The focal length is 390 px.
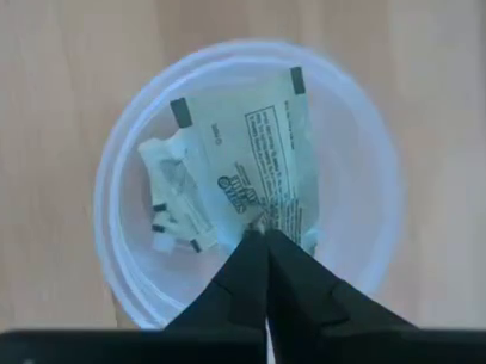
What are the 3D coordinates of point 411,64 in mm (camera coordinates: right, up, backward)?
(104, 73, -250)

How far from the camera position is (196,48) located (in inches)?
7.96

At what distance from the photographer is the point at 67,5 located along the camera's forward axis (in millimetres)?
179

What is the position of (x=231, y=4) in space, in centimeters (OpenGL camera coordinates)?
(-0.7, 9.5, -20.7)

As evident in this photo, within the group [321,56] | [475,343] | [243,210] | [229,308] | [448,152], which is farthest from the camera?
[448,152]

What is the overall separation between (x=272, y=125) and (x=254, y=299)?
0.061 m

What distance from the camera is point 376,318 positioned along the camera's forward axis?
62 mm

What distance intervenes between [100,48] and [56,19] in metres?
0.023

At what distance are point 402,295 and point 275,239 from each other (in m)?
0.195

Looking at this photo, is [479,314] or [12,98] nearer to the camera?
[12,98]

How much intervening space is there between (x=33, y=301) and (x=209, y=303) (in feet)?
0.504

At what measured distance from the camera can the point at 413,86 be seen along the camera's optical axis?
0.826ft

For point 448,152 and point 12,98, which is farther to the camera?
point 448,152

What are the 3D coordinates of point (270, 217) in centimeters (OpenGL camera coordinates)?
(0.8, -1.1, -11.6)

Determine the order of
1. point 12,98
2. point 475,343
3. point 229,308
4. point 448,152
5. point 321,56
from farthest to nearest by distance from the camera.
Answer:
point 448,152, point 321,56, point 12,98, point 229,308, point 475,343

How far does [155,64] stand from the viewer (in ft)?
0.640

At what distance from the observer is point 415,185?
0.257 meters

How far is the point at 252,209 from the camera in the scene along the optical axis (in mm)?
115

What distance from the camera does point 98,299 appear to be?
0.624 ft

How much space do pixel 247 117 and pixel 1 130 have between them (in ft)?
0.414

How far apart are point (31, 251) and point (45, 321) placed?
0.036m

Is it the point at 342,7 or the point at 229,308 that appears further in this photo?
the point at 342,7

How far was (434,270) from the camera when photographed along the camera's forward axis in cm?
26.6
